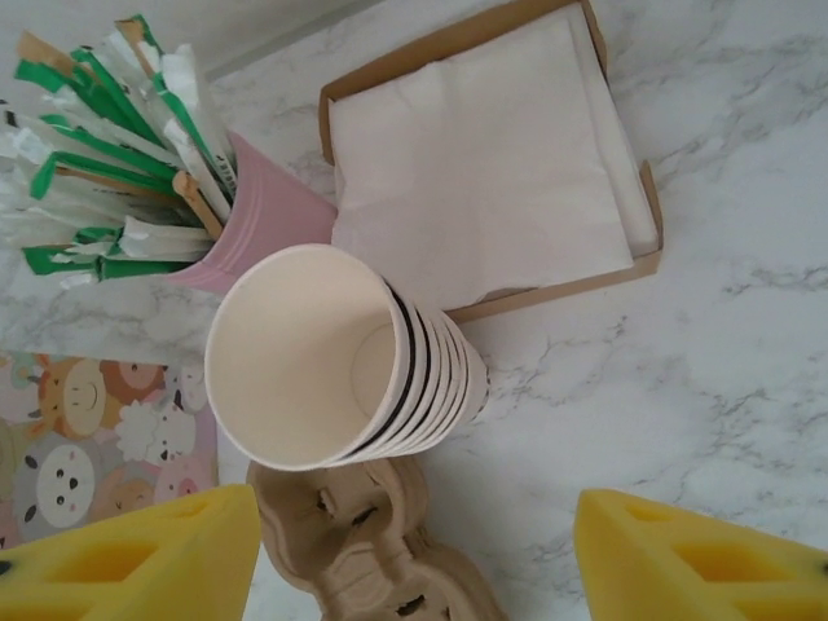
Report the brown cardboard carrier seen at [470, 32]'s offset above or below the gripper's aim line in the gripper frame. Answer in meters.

0.096m up

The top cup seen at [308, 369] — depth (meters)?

about 0.260m

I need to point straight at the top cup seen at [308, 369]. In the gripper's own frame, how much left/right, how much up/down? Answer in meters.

0.056m left, then 0.066m down

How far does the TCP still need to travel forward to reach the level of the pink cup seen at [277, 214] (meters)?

about 0.253m

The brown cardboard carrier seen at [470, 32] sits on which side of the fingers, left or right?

right

